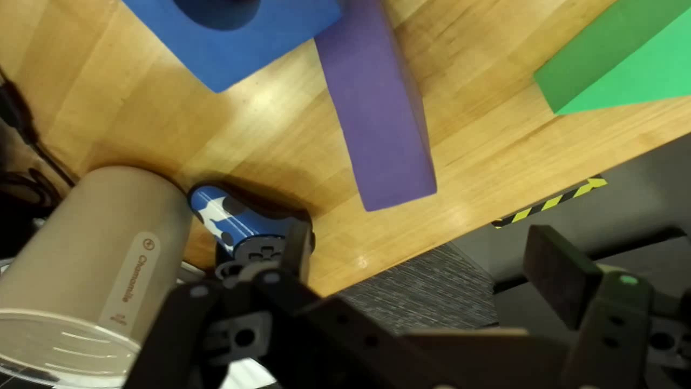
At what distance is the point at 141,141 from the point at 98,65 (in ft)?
0.18

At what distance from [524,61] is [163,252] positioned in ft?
0.80

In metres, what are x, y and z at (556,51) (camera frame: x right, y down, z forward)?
(0.110, -0.075, 0.207)

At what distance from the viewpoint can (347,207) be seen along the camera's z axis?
0.31 meters

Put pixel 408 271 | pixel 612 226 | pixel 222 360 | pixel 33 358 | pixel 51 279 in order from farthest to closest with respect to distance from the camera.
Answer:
1. pixel 408 271
2. pixel 612 226
3. pixel 33 358
4. pixel 51 279
5. pixel 222 360

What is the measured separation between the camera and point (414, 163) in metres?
0.18

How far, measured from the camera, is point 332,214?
12.39 inches

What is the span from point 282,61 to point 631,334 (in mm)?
197

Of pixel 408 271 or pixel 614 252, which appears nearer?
pixel 614 252

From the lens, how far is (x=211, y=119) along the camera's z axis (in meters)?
0.25

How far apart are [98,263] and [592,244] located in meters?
1.94

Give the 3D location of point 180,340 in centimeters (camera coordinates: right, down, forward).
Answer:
(-3.7, 3.2, 8.8)

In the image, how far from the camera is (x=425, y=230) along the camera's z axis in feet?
1.05

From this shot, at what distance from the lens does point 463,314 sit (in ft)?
7.89

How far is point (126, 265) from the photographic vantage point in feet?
0.76

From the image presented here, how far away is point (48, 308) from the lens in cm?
19.8

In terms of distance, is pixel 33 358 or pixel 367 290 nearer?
pixel 33 358

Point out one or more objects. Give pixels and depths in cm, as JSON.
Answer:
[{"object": "counter", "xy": [269, 129], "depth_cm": 25.7}, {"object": "blue block", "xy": [248, 51], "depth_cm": 17.8}]
